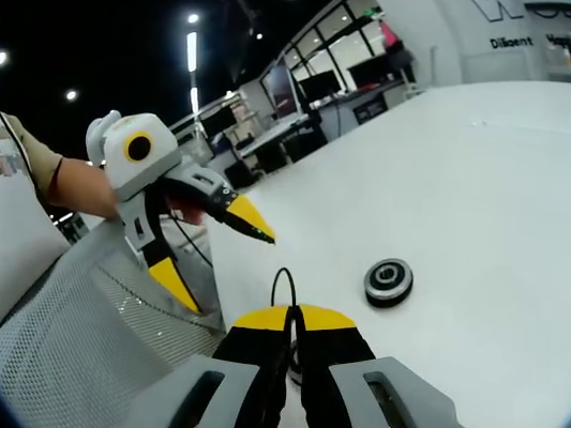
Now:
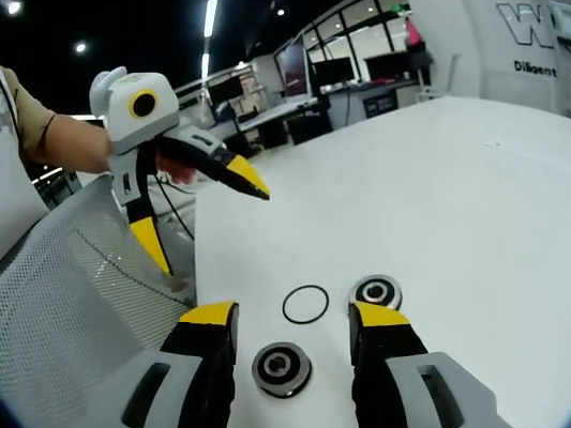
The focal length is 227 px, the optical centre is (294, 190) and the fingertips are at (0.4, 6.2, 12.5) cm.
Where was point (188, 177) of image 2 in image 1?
[196, 217]
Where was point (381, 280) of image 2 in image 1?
[392, 263]
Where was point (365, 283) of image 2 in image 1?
[377, 267]
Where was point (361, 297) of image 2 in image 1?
[374, 281]
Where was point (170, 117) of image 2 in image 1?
[169, 157]
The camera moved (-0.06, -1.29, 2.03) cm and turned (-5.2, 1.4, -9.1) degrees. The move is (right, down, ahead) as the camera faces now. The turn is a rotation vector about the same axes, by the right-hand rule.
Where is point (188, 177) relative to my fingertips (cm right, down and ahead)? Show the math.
Match in image 1: (196, 217)
Lens distortion: small
Corrected for the turn = (196, 217) rotated by (5.2, -1.4, 9.1) degrees = (188, 180)
Disparity in y = 180 − 177 = 3 px, too small to triangulate
Depth by eye ≈ 23.3 cm
Right of the camera ≈ -11.8 cm
Down from the camera ≈ -1.5 cm
Offset = (right, down, depth) − fingertips = (-11.8, -1.5, 23.3) − (0.4, 6.2, 12.5) = (-12.2, -7.7, 10.8) cm
Is that point where the fingertips would close? no
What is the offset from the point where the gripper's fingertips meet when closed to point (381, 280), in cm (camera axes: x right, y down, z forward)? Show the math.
Match in image 1: (392, 263)
Lens distortion: significant, but it mostly cancels in the depth
Corrected for the turn = (392, 263) rotated by (5.2, -1.4, 9.1) degrees = (372, 254)
Disparity in y = 254 − 280 = -26 px
Pixels from centre = 254 − 190 = 64 px
Depth = (focal length × move down − pixels from centre × move ahead) / disparity = (227 × (-1.29) − 64 × 2.03) / (-26) = (-292.83 − 129.92) / (-26) = -422.75 / (-26) = 16.3 cm
Right of the camera ≈ 7.1 cm
Down from the camera ≈ 7.3 cm
Offset = (right, down, depth) − fingertips = (7.1, 7.3, 16.3) − (0.4, 6.2, 12.5) = (6.7, 1.1, 3.8) cm
Is that point where the fingertips would close? no
